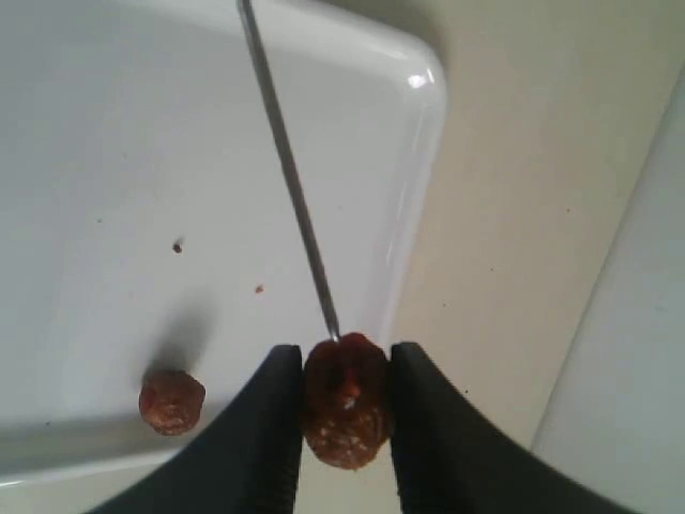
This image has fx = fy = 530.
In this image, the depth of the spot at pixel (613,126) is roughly 33.2 centimeters.
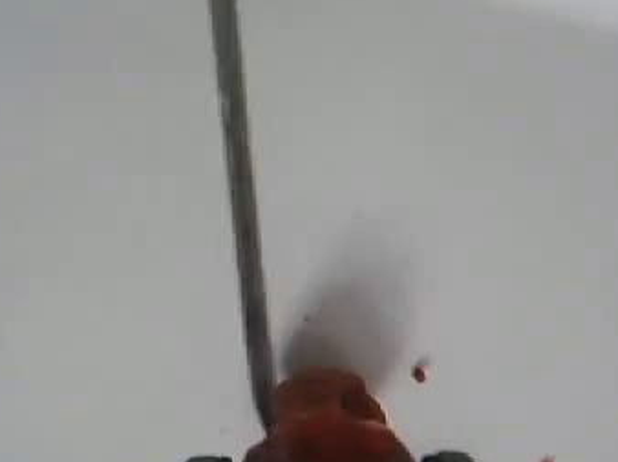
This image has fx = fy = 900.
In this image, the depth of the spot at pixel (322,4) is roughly 18.5 centimeters.
